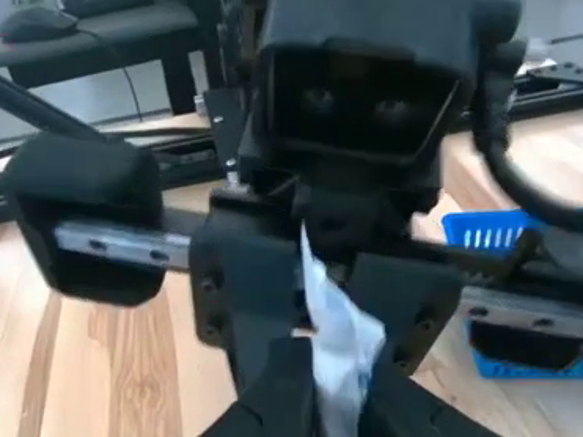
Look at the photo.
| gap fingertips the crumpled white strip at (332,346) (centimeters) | 2.2 |
